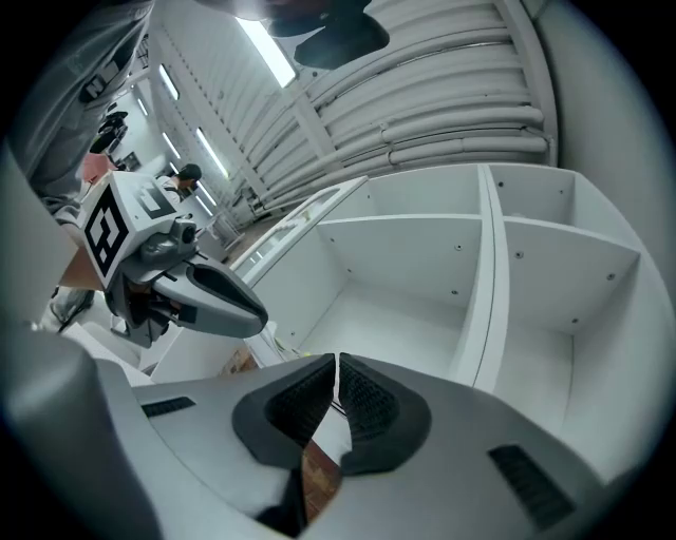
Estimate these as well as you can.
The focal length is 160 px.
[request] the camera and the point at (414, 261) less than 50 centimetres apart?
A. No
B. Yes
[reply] B
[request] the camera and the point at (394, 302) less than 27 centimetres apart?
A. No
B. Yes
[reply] A
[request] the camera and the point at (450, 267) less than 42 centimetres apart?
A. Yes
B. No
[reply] A
